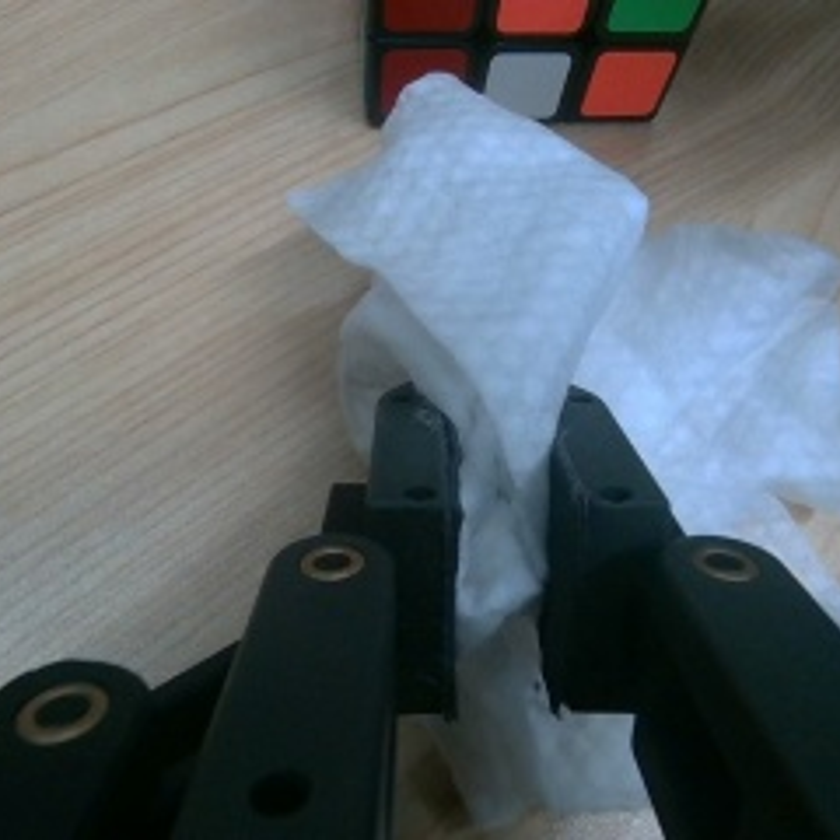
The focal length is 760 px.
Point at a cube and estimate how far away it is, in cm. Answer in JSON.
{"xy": [568, 61], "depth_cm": 13.1}
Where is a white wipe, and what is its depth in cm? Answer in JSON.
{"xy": [523, 302], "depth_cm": 7.8}
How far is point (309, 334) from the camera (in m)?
0.122
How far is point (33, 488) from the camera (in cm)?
10.8
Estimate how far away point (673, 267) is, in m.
0.107
